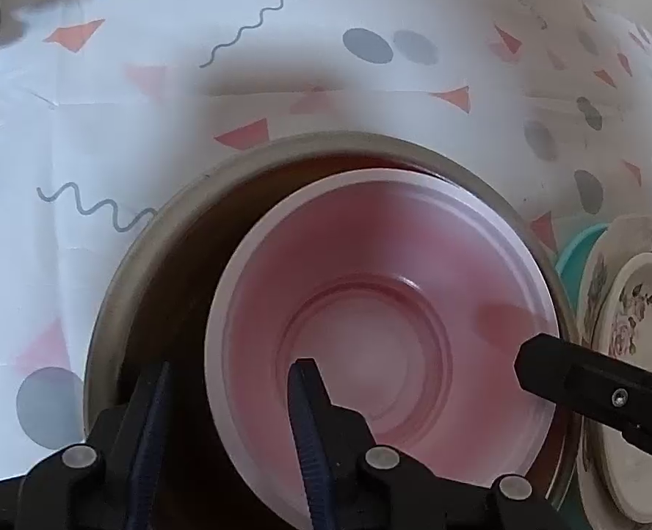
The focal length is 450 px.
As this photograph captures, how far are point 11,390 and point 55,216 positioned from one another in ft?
0.238

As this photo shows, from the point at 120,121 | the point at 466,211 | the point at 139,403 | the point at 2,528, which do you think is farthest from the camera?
the point at 120,121

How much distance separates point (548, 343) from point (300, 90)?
0.534ft

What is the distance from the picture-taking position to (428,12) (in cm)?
27.3

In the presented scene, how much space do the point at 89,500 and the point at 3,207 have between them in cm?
14.3

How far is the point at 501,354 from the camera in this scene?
6.11 inches

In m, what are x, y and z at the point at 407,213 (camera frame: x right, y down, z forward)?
(0.029, -0.017, 0.154)

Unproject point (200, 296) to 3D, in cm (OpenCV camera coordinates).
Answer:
(-3.8, 1.0, 13.2)

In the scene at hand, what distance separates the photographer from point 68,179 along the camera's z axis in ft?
0.534

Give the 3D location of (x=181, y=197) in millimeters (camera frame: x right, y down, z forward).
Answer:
(-42, -20, 127)

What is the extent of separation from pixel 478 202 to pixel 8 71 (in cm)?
22.2

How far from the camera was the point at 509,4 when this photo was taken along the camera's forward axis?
31.9cm

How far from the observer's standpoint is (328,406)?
0.325 ft

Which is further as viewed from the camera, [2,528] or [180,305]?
[180,305]

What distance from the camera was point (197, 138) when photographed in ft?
0.617

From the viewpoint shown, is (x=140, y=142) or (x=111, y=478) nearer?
(x=111, y=478)

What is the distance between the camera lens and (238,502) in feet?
0.402

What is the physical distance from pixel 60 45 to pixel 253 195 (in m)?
0.148

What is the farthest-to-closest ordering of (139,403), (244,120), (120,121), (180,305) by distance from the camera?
1. (244,120)
2. (120,121)
3. (180,305)
4. (139,403)

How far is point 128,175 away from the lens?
172 mm

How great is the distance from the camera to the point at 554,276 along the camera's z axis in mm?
164
